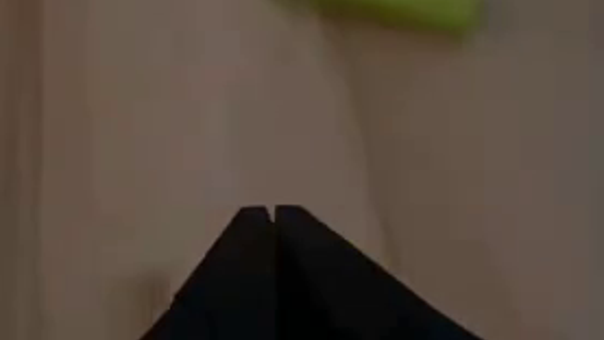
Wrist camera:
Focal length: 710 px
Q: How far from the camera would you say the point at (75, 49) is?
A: 10.5 in
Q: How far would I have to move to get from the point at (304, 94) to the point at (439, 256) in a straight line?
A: 2.8 in
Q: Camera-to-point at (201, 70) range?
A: 10.2 in
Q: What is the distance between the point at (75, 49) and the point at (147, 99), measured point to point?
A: 1.5 in
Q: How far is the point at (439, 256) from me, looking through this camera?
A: 9.1 in
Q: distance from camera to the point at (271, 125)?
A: 9.8 in
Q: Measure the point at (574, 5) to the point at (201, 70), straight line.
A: 5.4 in
